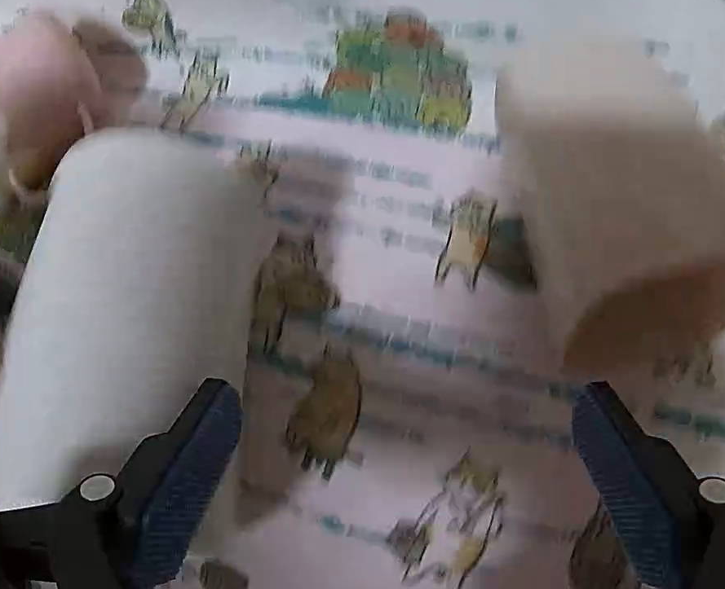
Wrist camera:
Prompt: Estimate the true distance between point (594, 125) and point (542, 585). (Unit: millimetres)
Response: around 139 mm

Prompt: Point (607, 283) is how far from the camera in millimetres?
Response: around 107 mm

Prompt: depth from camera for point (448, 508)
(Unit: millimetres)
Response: around 145 mm

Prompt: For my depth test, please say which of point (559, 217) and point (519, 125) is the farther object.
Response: point (519, 125)

